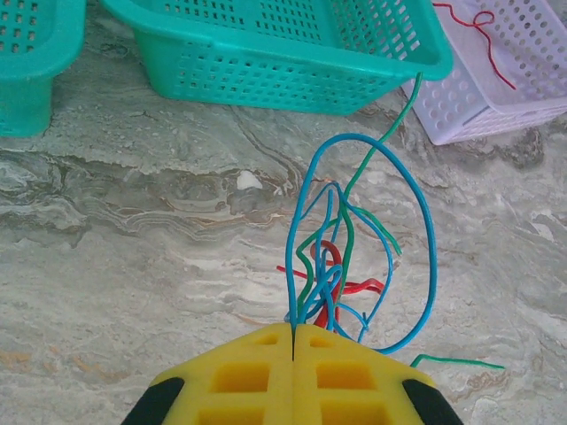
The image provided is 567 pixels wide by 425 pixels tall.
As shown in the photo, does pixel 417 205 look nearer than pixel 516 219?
Yes

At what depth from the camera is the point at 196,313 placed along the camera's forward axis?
0.24m

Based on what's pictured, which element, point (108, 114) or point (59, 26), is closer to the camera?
point (59, 26)

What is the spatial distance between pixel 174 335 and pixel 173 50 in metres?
0.18

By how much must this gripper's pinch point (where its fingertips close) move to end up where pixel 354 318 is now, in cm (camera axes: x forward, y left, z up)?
(18.6, -5.2, -4.9)

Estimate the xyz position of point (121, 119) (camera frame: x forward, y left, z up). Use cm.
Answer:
(27.1, 13.0, 7.3)

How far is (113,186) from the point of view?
0.818ft

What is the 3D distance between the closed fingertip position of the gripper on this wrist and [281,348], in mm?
19

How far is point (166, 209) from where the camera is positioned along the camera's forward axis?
0.26m

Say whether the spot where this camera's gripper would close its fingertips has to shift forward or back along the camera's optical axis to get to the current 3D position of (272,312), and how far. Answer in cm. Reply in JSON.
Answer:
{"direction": "forward", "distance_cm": 16.4}

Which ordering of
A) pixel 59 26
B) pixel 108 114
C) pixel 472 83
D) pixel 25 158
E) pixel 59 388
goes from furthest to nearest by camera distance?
pixel 472 83 → pixel 108 114 → pixel 25 158 → pixel 59 388 → pixel 59 26

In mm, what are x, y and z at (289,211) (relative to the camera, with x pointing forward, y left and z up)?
(294, -1, 2)

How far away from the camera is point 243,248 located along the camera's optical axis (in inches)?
10.53

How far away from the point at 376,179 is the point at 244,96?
14.9cm

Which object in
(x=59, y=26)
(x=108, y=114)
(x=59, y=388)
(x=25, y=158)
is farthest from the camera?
(x=108, y=114)

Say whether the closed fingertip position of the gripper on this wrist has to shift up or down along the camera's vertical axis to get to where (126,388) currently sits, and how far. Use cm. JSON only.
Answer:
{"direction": "down", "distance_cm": 7.0}

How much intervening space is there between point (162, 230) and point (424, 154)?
0.946 feet

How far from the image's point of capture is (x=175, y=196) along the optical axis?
26.4 cm

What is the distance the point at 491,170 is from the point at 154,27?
39.8cm

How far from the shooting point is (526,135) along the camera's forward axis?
47.9cm

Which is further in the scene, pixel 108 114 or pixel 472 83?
pixel 472 83

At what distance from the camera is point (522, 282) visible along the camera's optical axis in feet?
1.20

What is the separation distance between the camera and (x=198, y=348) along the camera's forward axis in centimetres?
23.0

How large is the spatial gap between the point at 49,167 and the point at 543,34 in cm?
60.9

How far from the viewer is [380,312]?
28.9cm

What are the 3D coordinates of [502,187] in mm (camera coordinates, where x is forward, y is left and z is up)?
(414, -259, 31)
